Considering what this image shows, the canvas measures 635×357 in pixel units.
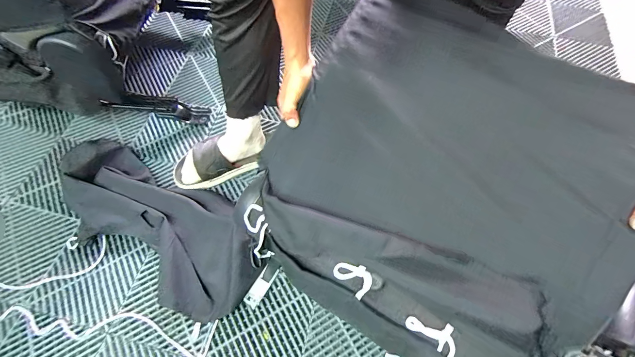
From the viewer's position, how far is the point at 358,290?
1.460 feet

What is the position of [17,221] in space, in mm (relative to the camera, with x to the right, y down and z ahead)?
(-698, 101, 711)

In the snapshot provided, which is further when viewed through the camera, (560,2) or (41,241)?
(560,2)

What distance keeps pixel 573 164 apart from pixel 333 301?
400 millimetres

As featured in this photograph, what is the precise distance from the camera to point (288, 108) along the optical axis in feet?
1.570

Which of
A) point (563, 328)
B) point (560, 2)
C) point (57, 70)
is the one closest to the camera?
point (563, 328)

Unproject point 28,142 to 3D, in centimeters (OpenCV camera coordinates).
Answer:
(-75.7, -9.6, 79.6)

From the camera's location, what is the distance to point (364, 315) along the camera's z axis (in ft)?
1.471

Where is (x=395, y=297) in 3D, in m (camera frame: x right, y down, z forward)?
(0.112, 0.170, 0.427)

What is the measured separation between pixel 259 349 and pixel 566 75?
2.342ft

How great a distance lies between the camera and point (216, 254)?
66.0cm

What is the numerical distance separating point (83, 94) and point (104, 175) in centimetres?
19.2

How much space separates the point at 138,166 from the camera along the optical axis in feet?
2.544

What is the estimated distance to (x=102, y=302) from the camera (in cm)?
64.0

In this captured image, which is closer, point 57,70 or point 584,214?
point 584,214

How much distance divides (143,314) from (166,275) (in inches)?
3.48

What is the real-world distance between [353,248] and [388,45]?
1.061 ft

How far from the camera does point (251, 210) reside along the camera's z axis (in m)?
0.500

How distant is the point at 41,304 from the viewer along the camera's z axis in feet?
2.105

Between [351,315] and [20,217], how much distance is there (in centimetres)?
79.9

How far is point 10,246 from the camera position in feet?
2.243

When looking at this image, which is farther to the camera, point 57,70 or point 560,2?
point 560,2

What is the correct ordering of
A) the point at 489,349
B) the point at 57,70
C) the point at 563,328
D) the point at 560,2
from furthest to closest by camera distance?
the point at 560,2
the point at 57,70
the point at 489,349
the point at 563,328
